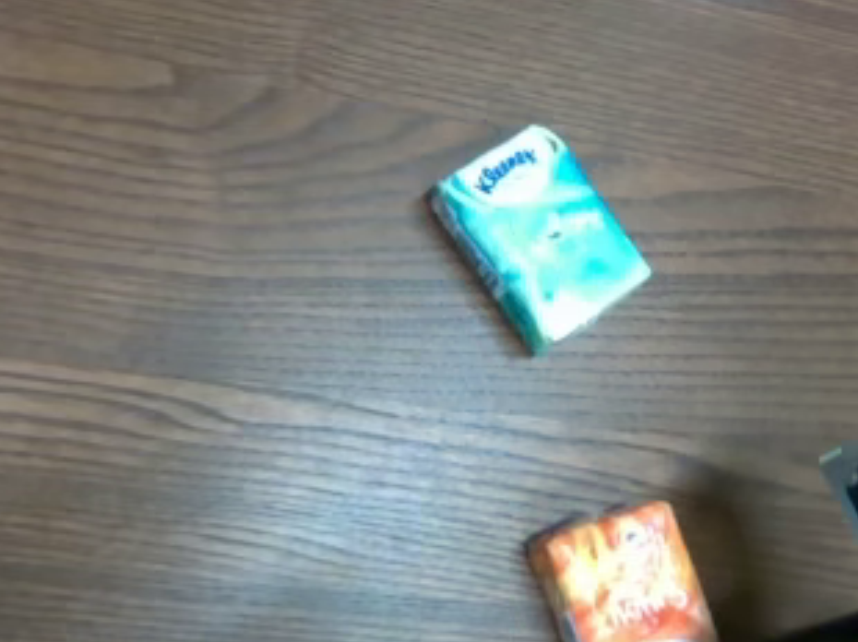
For the teal tissue pack versus the orange packet in the camera frame, the vertical direction is up.
In order to be centred horizontally, the orange packet would have to be shifted to the left.
